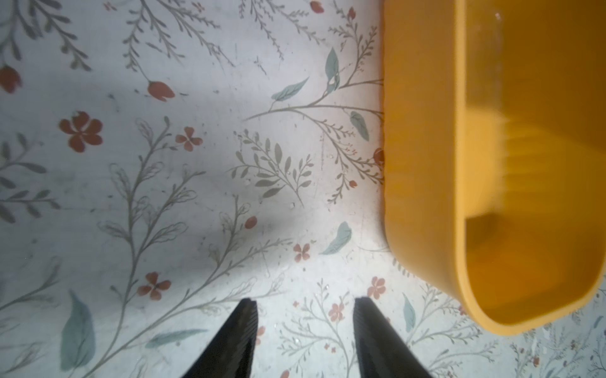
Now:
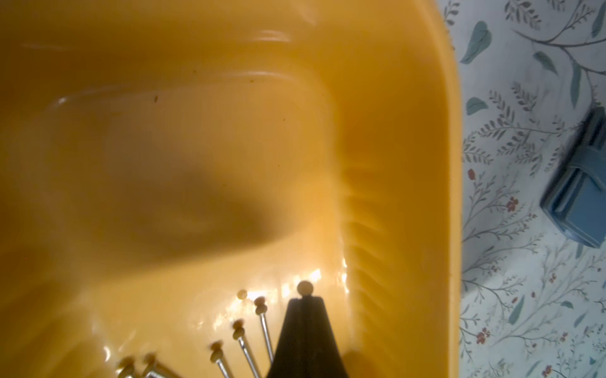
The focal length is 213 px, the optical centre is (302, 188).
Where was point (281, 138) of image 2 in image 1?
[478, 40]
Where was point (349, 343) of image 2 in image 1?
[493, 203]
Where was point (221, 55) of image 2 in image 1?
out of view
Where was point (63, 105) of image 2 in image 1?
out of view
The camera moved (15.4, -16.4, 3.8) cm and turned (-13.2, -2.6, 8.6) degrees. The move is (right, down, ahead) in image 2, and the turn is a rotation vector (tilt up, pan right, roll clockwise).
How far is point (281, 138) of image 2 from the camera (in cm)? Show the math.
Match in image 1: (478, 40)
Lens distortion: small, but non-square pixels can throw off triangulation
Depth: about 11.1 cm
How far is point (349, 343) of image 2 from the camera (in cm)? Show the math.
Match in image 1: (493, 203)
Lens distortion: small, but non-square pixels can throw off triangulation
Depth: about 15.2 cm
